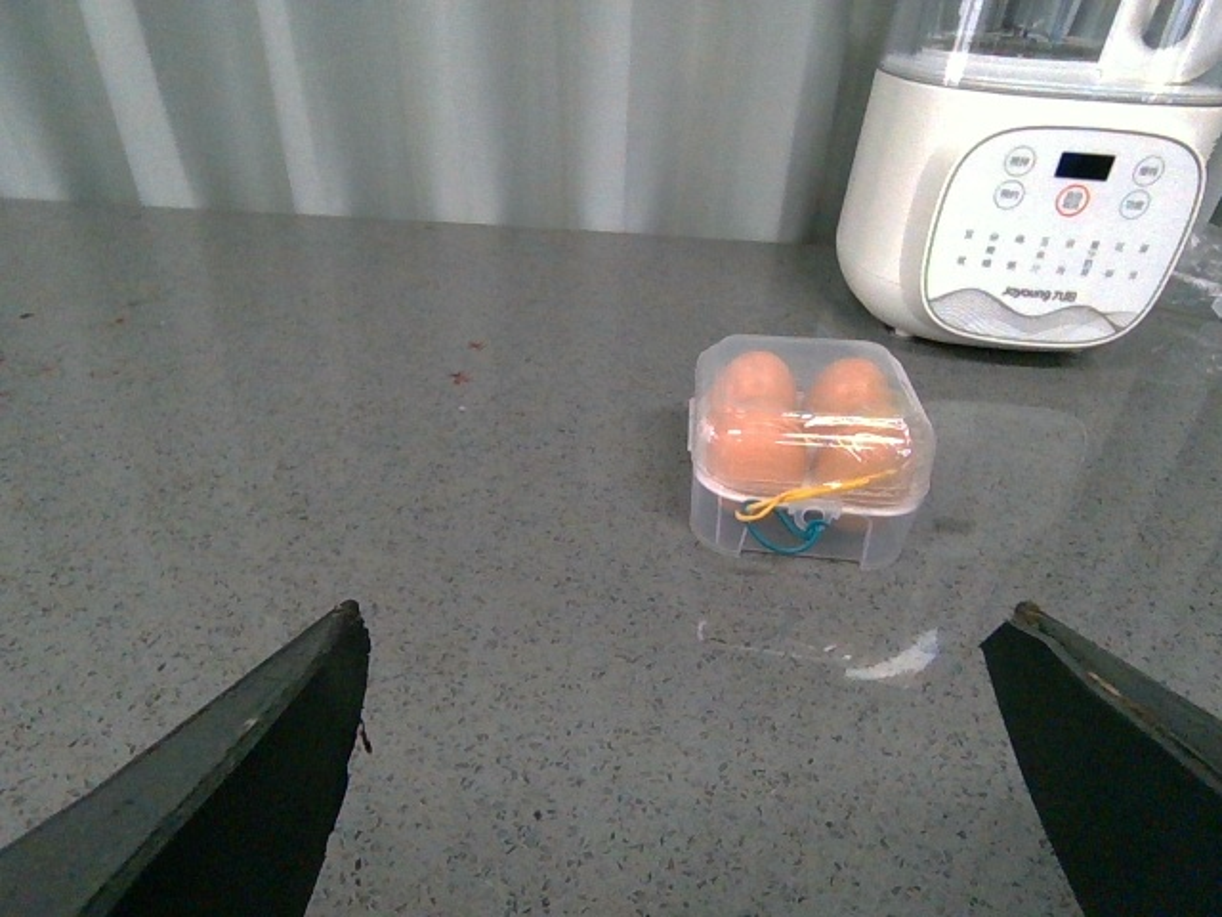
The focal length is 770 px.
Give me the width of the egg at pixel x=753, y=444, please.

The egg at pixel x=753, y=444: about 4.1 cm.

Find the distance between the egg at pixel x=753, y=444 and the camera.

About 30.9 cm.

